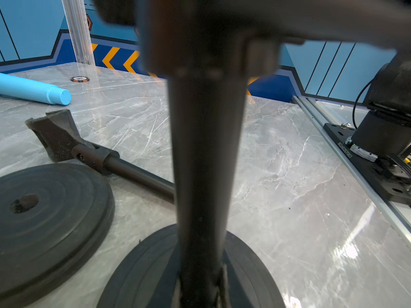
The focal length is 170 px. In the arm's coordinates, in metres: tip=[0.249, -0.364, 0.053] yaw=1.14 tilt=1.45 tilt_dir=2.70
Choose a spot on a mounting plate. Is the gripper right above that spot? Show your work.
Mounting plate: pixel (343, 145)
Where the gripper would land: (193, 285)
Gap right in the picture: about 0.258 m
Gap up in the picture: about 0.208 m
Picture right, in the arm's axes = (cos(yaw), sin(yaw)) = (cos(1.14), sin(1.14)) = (0.418, 0.909)
Picture up, in the arm's axes = (-sin(yaw), cos(yaw)) = (-0.909, 0.418)
Move = gap right * picture right + gap up * picture up = 0.258 * (0.418, 0.909) + 0.208 * (-0.909, 0.418) = (-0.081, 0.321) m
Goal = tip + move = (0.249, -0.364) + (-0.081, 0.321) = (0.168, -0.043) m
Distance to move = sqrt((-0.081)^2 + 0.321^2) = 0.331 m
Lined up (within 0.02 m)? 0.331 >= 0.02, so no
